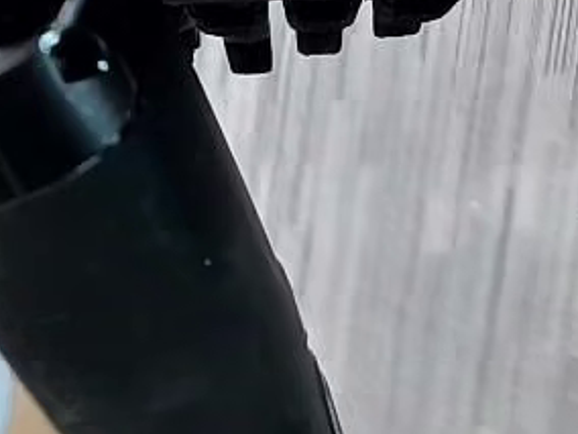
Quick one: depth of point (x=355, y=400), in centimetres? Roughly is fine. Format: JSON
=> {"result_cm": 75}
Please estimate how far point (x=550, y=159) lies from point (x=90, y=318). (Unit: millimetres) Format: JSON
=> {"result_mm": 653}
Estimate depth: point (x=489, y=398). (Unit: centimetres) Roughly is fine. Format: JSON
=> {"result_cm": 65}
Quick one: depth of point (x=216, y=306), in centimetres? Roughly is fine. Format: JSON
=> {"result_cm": 6}
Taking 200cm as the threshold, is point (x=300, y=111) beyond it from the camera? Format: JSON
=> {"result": false}
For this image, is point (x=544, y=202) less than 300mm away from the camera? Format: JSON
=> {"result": false}
